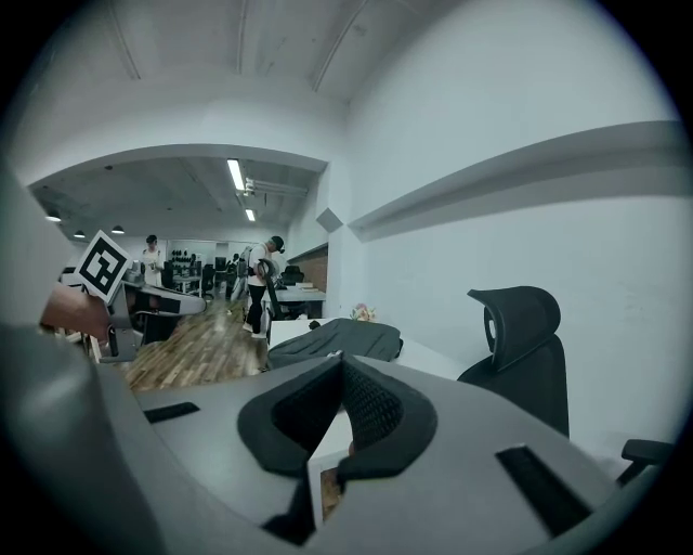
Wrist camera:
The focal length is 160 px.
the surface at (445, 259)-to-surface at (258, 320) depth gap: 1492 millimetres.
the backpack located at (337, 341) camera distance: 558 millimetres.
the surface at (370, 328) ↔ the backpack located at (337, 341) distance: 132 millimetres.
